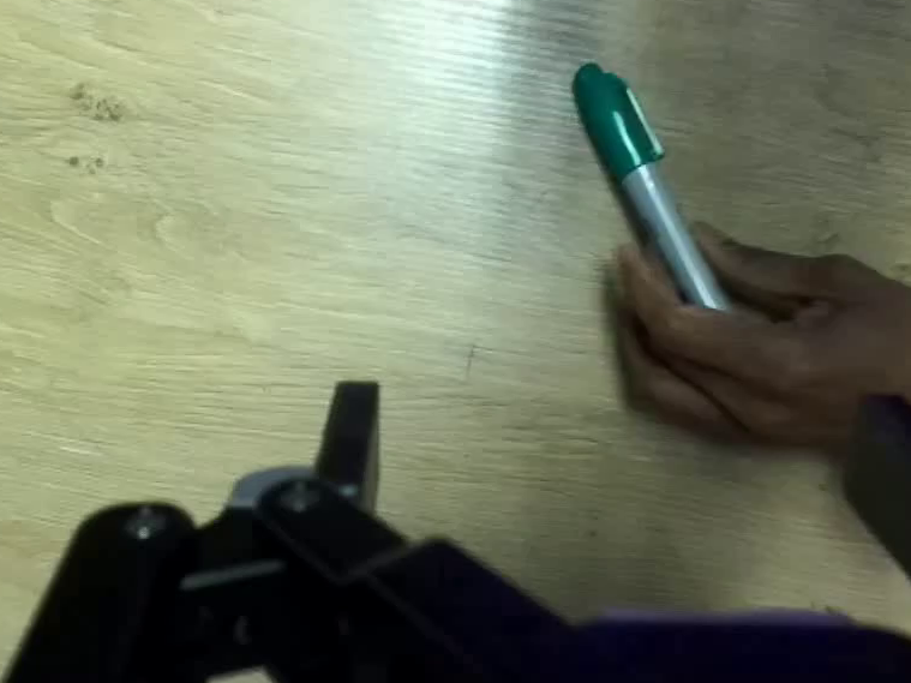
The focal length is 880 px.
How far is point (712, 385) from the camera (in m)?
0.370
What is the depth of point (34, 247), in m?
0.414
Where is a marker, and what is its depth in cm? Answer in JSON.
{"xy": [624, 141], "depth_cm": 38.3}
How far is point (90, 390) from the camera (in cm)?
42.4
